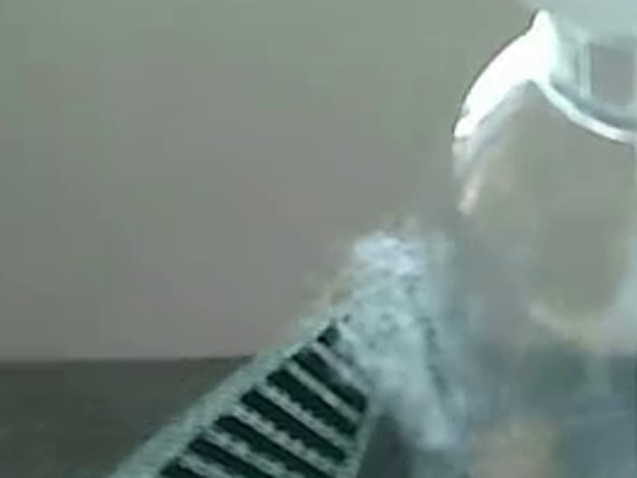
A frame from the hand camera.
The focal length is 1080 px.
The surface at 400,159 has a depth from the camera of 477 mm.
Between the surface at 400,287 and the surface at 188,270, the one closer to the camera is the surface at 400,287.
In camera coordinates, the surface at 380,56 has a depth of 459 mm.
Measured from the camera, the surface at 131,147 is 482 mm away.
Measured in 3D, the distance from the surface at 400,287 to the surface at 436,330 is 7 mm.
When the surface at 260,140 and the surface at 436,330 are compared by distance to the camera, the closer is the surface at 436,330.
In the real scene, the surface at 260,140 and the surface at 131,147 are separated by 55 mm, point to point.
The 3D distance between the surface at 400,159 and the surface at 188,270 comes to 107 mm.
